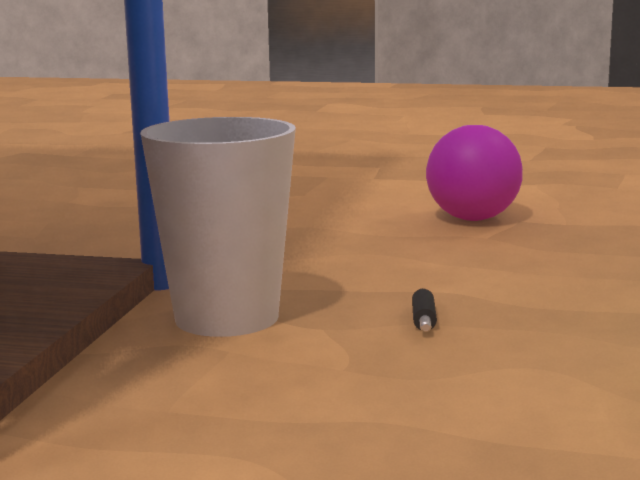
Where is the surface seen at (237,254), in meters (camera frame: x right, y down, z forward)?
(-0.040, 0.007, 0.520)

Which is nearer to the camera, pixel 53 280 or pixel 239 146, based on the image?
pixel 239 146

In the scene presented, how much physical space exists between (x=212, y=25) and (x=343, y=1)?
1.019 meters

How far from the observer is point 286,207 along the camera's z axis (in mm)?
537

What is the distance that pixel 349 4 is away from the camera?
2194 mm

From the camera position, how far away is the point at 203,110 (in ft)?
4.089

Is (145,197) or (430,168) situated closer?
(145,197)

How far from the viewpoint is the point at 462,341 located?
0.523m

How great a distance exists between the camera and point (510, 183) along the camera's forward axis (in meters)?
0.714

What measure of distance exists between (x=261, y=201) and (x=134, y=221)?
10.40 inches

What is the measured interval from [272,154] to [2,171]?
49.4 centimetres

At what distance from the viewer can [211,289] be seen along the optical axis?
526 mm

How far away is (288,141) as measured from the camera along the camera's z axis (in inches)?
20.51

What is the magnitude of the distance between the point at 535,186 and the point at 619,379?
15.06 inches

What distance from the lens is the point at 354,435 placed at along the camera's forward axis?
42.7 cm

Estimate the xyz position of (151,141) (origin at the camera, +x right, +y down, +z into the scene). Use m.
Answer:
(-0.081, -0.047, 0.511)

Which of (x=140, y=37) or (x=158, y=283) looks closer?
(x=140, y=37)
